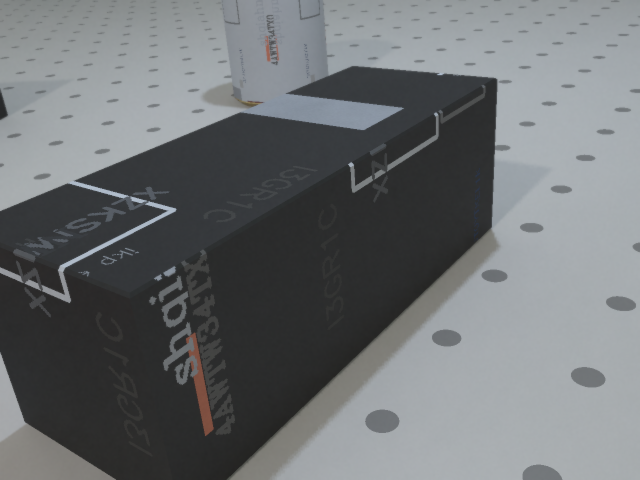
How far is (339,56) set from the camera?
0.65m

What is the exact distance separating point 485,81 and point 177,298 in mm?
170

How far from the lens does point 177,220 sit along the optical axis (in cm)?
17.5

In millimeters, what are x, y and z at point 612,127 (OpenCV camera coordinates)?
(175, -67, 412)

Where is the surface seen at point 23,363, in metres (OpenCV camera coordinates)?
(-0.083, 0.035, 0.193)

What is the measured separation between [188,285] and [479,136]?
0.16 meters

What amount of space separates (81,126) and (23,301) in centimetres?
35.5

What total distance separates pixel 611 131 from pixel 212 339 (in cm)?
32.2

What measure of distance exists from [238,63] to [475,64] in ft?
0.68

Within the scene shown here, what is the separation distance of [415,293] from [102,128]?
32.1 centimetres

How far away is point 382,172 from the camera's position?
0.22 meters

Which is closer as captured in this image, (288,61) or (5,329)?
(5,329)

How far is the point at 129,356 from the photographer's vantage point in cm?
15.4

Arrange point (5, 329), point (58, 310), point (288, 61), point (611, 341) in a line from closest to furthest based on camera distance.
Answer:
point (58, 310) → point (5, 329) → point (611, 341) → point (288, 61)

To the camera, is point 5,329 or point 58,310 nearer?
point 58,310

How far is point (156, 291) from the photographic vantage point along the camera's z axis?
149 millimetres

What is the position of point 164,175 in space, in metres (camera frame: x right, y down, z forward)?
(-0.046, -0.019, 0.205)

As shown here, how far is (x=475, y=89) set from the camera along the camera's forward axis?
0.860 feet

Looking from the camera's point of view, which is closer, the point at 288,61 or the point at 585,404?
the point at 585,404

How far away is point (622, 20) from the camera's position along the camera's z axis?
69.4cm

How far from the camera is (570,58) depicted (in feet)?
1.87

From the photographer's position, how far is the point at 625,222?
0.30 m

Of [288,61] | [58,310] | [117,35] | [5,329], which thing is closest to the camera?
[58,310]
